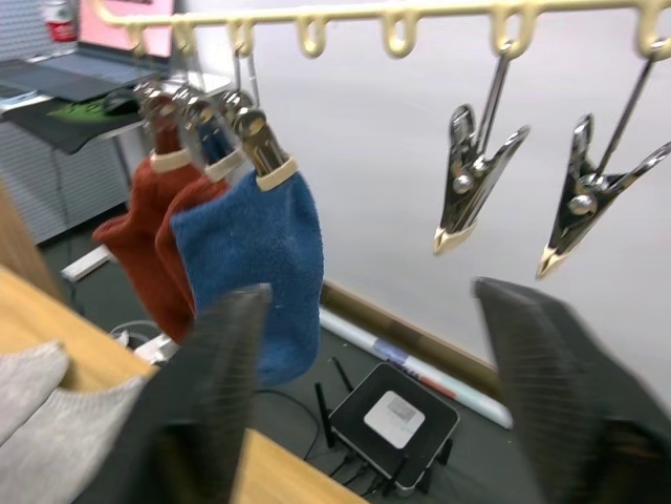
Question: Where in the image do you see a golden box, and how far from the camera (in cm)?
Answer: not found

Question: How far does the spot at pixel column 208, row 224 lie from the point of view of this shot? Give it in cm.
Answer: 25.2

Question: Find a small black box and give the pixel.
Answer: column 392, row 416

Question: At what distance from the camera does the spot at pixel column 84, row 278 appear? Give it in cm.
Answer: 127.3

